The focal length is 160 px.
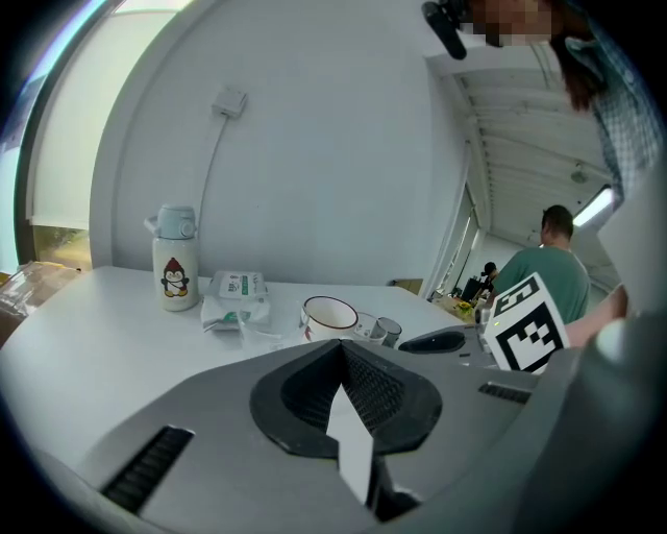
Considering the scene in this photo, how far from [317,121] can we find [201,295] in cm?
63.2

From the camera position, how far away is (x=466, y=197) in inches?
84.99

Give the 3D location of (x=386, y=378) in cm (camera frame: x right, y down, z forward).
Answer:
(2.4, 5.3, 6.3)

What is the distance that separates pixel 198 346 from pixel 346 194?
2.142 ft

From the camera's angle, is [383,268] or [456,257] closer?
[383,268]

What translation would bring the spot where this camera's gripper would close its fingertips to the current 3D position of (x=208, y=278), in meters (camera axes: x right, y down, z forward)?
(-0.338, -0.018, 0.233)

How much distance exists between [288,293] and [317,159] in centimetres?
46.6

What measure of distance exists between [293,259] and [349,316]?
0.41 meters

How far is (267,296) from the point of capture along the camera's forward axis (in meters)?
0.27

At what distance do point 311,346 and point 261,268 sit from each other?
497mm

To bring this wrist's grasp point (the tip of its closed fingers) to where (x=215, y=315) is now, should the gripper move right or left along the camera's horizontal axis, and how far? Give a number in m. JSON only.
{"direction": "left", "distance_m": 0.183}

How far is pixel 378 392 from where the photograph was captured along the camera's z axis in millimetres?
66

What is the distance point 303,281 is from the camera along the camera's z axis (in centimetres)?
64.3

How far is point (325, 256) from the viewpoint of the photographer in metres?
0.66

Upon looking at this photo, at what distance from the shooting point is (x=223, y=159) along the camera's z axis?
34.1cm

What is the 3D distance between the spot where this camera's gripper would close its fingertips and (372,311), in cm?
35.7

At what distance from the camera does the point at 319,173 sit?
519mm

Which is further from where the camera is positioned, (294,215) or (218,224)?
(294,215)

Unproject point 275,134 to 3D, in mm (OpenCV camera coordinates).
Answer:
(-188, -411, 387)

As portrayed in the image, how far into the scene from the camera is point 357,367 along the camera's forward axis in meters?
0.08

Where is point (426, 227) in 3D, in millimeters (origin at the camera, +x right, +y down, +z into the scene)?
(718, -299, 1128)

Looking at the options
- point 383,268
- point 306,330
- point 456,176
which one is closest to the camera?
point 306,330

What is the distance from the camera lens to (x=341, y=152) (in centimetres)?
53.0

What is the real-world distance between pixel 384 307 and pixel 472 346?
0.36 meters

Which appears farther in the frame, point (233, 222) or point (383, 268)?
point (383, 268)

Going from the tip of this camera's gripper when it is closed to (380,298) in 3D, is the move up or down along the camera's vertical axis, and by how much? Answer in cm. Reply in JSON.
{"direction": "down", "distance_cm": 6.8}

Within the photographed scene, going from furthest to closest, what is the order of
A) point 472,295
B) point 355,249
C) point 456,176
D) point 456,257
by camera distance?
point 472,295 > point 456,257 > point 456,176 > point 355,249
